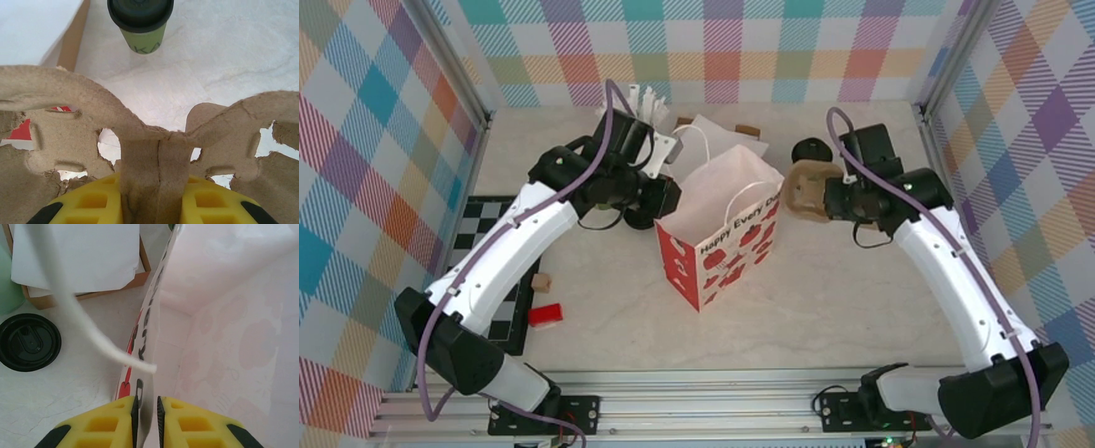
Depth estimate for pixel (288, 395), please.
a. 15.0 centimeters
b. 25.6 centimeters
a.

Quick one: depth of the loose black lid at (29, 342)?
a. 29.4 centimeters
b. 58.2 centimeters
a.

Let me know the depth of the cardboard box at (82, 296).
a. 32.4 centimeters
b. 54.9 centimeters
a.

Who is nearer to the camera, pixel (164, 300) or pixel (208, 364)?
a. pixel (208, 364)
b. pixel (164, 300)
a.

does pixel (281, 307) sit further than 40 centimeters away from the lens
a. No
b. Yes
a.

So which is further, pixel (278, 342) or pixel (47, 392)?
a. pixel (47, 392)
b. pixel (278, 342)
a.

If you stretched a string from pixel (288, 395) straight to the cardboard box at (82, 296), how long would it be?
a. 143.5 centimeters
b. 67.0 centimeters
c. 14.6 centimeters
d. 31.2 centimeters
d.

